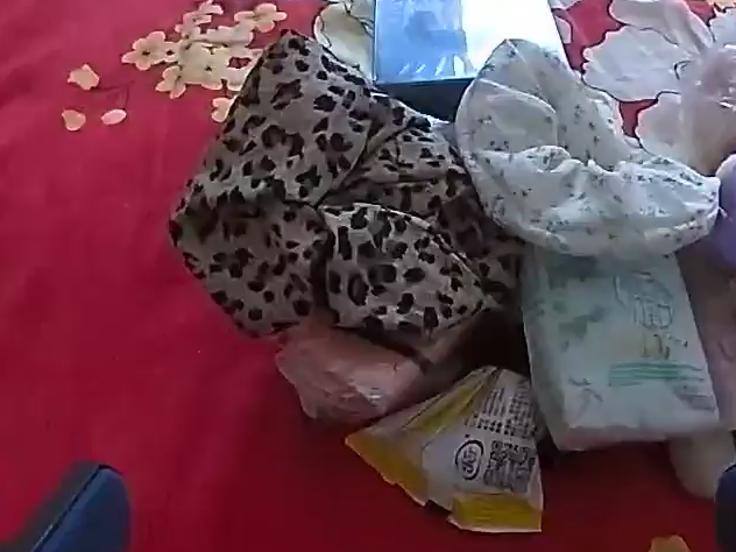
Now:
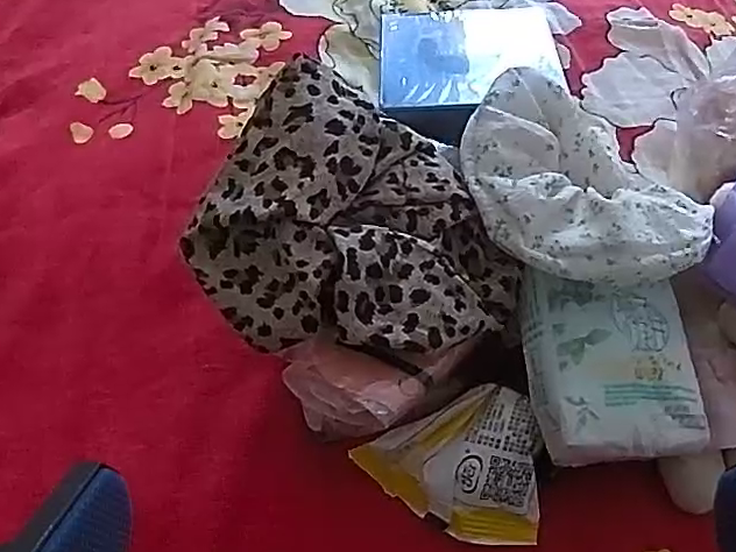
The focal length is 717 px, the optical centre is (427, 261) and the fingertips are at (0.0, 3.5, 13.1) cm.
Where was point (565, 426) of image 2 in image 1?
[568, 409]
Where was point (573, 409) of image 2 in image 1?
[576, 390]
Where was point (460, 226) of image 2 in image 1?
[456, 202]
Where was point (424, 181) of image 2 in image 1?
[418, 156]
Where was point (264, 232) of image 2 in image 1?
[253, 213]
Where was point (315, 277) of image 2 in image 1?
[305, 258]
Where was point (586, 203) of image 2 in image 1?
[586, 176]
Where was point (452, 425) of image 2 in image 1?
[451, 409]
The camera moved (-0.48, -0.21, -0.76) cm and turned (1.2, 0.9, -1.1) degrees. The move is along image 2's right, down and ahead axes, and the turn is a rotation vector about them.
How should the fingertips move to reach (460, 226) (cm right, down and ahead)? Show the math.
In image 1: (456, 202)
Lens distortion: small
With the camera's turn undone = (456, 202) rotated by (-1.2, -0.9, 1.1) degrees = (446, 218)
Parallax in x = 446 − 460 = -14 px
Pixels from centre = 446 − 427 = 19 px
Depth = (focal length × move right − pixels from centre × move ahead) ÷ parallax = (717 × (-0.48) − 19 × (-0.76)) ÷ (-14) = (-344.16 − (-14.44)) ÷ (-14) = -329.72 ÷ (-14) = 23.6 cm
Right of the camera = (x − centre x) × depth ÷ focal length = (460 − 427) × 23.6 ÷ 717 = 1.1 cm
Down from the camera = (y − centre y) × depth ÷ focal length = (226 − 261) × 23.6 ÷ 717 = -1.2 cm
From the fingertips = (right, down, depth) − fingertips = (1.1, -1.2, 23.6) − (0.0, 3.5, 13.1) = (1.1, -4.7, 10.5) cm
Between the fingers? no
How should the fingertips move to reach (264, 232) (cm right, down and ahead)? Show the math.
In image 1: (253, 213)
Lens distortion: small
With the camera's turn undone = (253, 213) rotated by (-1.2, -0.9, 1.1) degrees = (242, 224)
Parallax in x = 242 − 264 = -22 px
Pixels from centre = 242 − 427 = -185 px
Depth = (focal length × move right − pixels from centre × move ahead) ÷ parallax = (717 × (-0.48) − (-185) × (-0.76)) ÷ (-22) = (-344.16 − 140.6) ÷ (-22) = -484.76 ÷ (-22) = 22.0 cm
Right of the camera = (x − centre x) × depth ÷ focal length = (264 − 427) × 22.0 ÷ 717 = -5.0 cm
Down from the camera = (y − centre y) × depth ÷ focal length = (232 − 261) × 22.0 ÷ 717 = -0.9 cm
From the fingertips = (right, down, depth) − fingertips = (-5.0, -0.9, 22.0) − (0.0, 3.5, 13.1) = (-5.0, -4.4, 8.9) cm
Between the fingers? no
